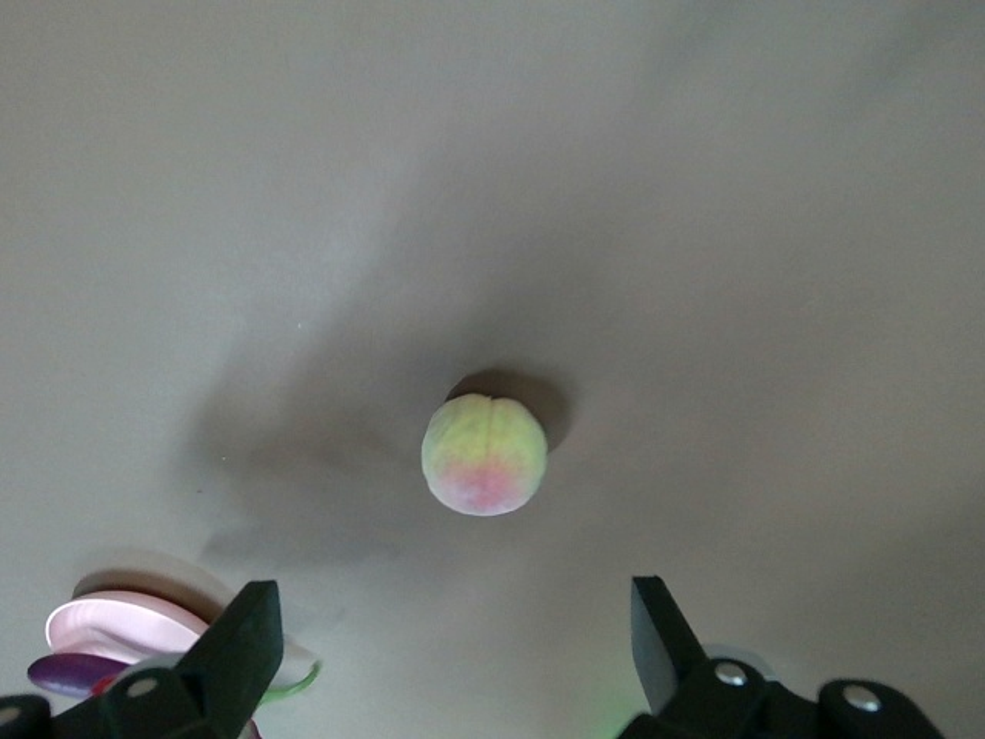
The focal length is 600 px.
Operator: Determine, in the wrist camera frame, whether the TCP must shift up or down to point straight at the pink plate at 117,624. Tell me briefly.
Robot: Direction: down.
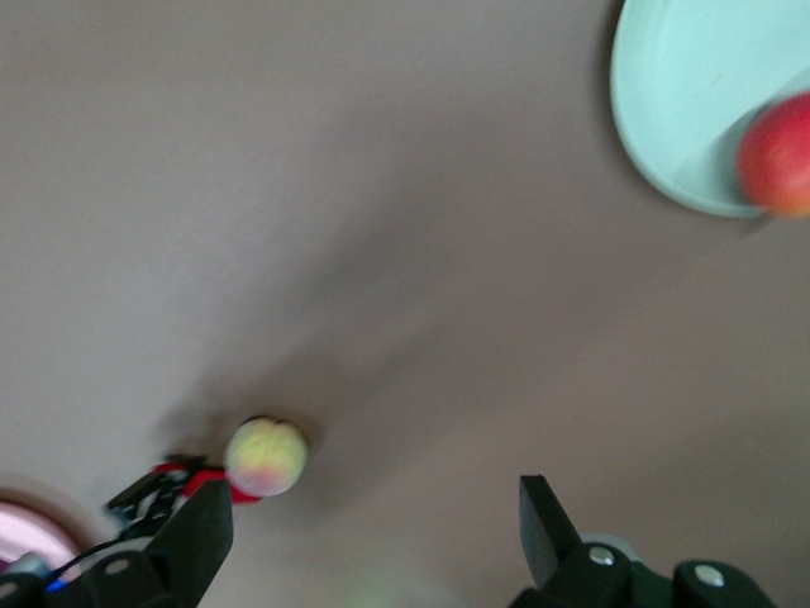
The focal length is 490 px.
Operator: Determine, in the wrist camera frame, whether the TCP must shift up or down to point straight at the fruit at 775,146. Tell me briefly.
Robot: Direction: up.
